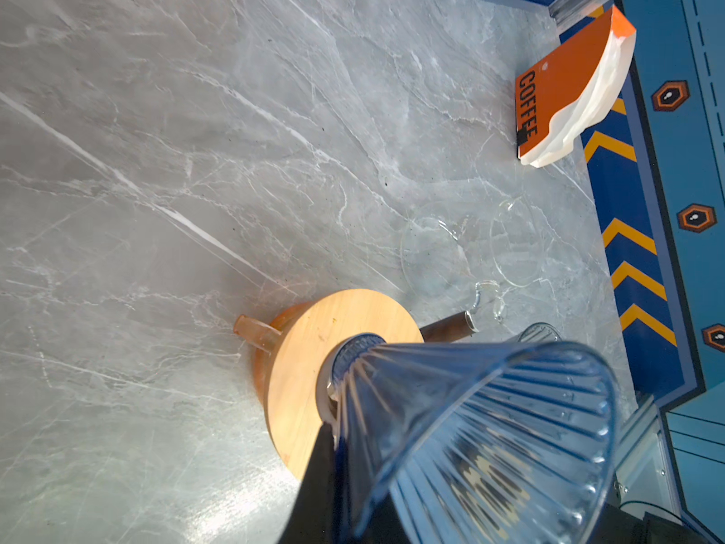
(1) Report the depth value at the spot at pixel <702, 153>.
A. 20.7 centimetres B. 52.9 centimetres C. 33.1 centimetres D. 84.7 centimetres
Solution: B. 52.9 centimetres
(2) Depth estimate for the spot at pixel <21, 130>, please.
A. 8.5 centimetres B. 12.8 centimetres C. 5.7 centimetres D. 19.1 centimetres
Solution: D. 19.1 centimetres
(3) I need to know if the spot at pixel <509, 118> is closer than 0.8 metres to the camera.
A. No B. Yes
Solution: B. Yes
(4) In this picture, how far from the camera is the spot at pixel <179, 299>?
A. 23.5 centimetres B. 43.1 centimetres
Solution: A. 23.5 centimetres
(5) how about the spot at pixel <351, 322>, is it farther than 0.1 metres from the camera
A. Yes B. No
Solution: A. Yes
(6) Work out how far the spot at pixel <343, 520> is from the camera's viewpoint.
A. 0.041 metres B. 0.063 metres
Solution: B. 0.063 metres
